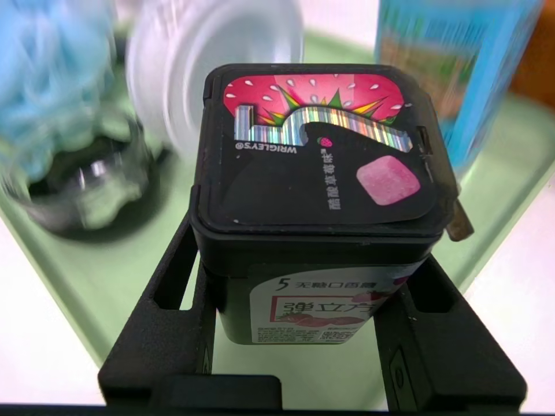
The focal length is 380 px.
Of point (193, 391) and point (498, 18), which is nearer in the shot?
point (193, 391)

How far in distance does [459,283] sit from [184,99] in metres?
0.166

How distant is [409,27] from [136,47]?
13.0cm

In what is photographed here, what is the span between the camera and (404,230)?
0.075 metres

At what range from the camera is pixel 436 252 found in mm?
206

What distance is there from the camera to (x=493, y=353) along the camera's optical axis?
0.280 ft

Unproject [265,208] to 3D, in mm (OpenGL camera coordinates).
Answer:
(-3, 0, -76)

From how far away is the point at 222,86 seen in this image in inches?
3.66

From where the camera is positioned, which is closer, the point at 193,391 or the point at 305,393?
the point at 193,391

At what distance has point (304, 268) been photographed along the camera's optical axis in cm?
8.4

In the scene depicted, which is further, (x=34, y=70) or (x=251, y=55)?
(x=34, y=70)

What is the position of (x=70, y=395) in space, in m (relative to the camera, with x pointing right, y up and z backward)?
(-0.097, -0.088, -0.169)

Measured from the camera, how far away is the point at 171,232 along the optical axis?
22.7 centimetres

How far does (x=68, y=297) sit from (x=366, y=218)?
190 millimetres

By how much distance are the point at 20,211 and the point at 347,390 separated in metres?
0.237

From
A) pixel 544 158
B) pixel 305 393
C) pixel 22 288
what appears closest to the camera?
pixel 305 393

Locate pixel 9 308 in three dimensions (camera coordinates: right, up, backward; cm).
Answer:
(-15.2, -5.7, -20.2)

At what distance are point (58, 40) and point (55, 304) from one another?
6.78 inches

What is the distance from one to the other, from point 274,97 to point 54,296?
185 mm

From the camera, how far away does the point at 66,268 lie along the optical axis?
214 mm

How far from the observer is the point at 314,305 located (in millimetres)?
102

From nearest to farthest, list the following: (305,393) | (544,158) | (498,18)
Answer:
(498,18) < (305,393) < (544,158)

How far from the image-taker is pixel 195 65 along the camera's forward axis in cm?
17.9
